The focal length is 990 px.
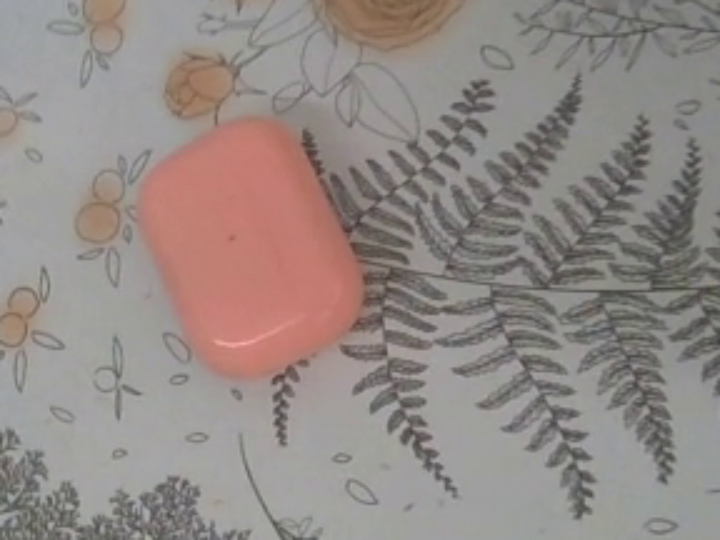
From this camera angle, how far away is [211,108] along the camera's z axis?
0.259 metres

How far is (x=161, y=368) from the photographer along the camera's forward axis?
0.248 meters

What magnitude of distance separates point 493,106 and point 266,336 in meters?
0.078

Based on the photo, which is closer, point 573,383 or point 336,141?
point 573,383

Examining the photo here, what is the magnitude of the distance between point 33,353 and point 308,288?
8.5 centimetres

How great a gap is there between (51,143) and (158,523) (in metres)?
0.107

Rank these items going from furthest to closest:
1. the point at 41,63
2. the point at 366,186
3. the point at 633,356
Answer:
the point at 41,63
the point at 366,186
the point at 633,356

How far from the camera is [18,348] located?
0.259 m

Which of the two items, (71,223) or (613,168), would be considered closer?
(613,168)

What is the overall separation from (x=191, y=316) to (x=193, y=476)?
42mm

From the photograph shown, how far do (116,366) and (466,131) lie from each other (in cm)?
10.6

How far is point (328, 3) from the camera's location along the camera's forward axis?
0.842 ft

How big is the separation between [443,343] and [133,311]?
0.081 meters

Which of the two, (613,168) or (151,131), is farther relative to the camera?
(151,131)

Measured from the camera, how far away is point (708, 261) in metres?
0.223

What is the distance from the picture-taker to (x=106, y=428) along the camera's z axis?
0.816ft

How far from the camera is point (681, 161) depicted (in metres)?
0.228

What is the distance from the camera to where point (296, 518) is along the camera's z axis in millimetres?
233

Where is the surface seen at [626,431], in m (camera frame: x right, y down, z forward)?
(0.059, 0.036, 0.219)

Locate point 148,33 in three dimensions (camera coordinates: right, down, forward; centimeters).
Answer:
(-5.7, -6.3, 26.8)

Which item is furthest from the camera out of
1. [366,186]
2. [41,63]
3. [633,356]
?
[41,63]

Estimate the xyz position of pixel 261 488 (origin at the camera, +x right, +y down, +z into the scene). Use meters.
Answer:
(-0.024, 0.053, 0.236)

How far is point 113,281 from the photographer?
0.256 metres
